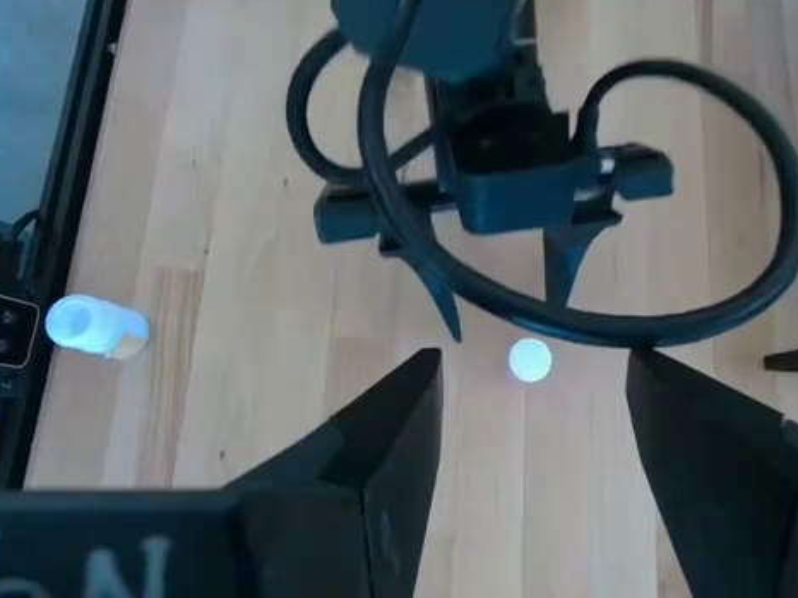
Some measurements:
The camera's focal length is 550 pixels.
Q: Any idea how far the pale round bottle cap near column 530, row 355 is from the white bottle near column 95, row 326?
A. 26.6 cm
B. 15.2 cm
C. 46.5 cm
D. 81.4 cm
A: A.
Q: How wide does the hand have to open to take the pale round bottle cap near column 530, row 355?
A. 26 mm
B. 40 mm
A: A.
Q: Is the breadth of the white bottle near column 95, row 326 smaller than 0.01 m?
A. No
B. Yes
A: A.
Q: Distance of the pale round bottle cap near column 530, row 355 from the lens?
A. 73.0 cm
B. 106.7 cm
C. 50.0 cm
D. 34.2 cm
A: D.
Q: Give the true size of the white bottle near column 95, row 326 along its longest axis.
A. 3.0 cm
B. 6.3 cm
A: B.
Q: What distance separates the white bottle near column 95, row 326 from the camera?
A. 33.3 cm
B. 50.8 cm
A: A.
